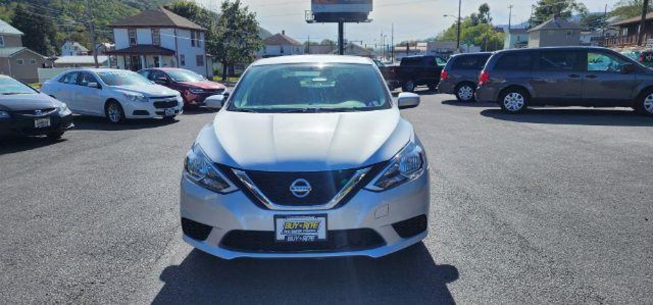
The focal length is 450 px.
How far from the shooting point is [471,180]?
5.95 meters

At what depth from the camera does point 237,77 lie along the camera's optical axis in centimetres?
6341

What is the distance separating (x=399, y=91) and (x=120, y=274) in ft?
76.9

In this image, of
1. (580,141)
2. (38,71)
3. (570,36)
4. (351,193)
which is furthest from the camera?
(570,36)

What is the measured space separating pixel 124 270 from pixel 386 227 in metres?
2.02

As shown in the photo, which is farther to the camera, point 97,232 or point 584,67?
point 584,67

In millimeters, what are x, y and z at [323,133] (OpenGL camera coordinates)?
(-24, 138, -3328)

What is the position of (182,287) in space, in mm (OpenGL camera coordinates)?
(-1001, -939, -3152)

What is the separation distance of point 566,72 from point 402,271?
1088cm

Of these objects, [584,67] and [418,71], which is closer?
[584,67]

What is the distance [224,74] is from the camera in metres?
55.9

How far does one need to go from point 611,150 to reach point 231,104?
6.65 meters

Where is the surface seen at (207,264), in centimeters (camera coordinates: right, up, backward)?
(-92, -87, -351)

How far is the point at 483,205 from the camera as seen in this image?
490 centimetres

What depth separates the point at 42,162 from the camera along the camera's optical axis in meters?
7.46

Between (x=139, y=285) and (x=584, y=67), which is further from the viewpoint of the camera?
(x=584, y=67)

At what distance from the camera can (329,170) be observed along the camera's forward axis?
2883 millimetres

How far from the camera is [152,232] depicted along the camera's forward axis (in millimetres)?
4207

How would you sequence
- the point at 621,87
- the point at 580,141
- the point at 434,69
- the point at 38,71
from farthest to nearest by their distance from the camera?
the point at 38,71 → the point at 434,69 → the point at 621,87 → the point at 580,141

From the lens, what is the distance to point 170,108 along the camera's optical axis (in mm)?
12359

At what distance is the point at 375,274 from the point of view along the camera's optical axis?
331 centimetres

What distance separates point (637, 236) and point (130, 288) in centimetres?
418

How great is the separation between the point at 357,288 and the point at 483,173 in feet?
12.5
